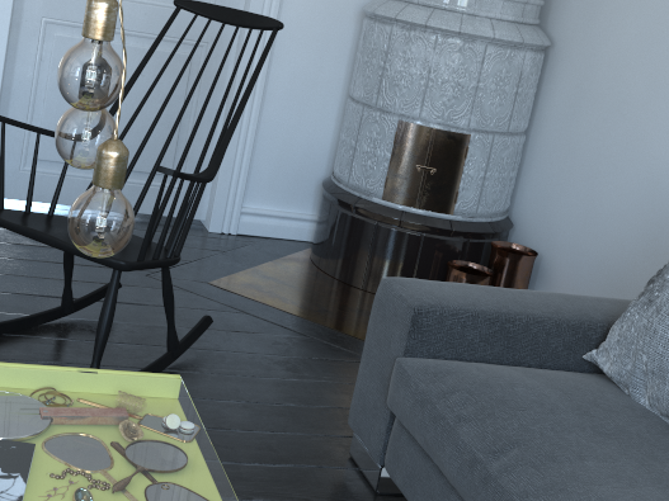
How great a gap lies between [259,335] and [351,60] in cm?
152

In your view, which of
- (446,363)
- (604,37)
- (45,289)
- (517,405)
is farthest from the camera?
(604,37)

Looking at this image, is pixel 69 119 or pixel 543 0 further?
pixel 543 0

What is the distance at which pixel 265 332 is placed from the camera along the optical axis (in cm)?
363

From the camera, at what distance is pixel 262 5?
4.41 metres

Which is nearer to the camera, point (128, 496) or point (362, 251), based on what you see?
point (362, 251)

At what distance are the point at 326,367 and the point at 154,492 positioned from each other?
25.5 ft

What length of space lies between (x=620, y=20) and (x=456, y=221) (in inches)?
36.3

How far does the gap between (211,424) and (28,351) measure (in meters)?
0.58

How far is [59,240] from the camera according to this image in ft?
9.15

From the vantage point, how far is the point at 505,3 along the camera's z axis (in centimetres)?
408

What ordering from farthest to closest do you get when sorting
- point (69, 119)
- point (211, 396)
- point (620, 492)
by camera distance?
point (211, 396)
point (620, 492)
point (69, 119)

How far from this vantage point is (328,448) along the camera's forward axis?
9.58 feet

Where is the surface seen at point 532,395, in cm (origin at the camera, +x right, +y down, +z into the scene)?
(42, 30, 246)

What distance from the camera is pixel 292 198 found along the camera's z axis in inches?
187

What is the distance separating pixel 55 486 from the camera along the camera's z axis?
404 inches

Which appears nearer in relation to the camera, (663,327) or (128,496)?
(663,327)

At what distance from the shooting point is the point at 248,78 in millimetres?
4487

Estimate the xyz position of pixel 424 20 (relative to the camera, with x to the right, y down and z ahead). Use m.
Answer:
(0.33, -0.83, 4.04)

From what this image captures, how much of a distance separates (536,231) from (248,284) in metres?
1.12

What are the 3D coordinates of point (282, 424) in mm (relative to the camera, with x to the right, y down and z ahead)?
(-140, 455, 2999)

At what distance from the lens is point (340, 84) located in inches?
183

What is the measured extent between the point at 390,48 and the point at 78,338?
1645 mm
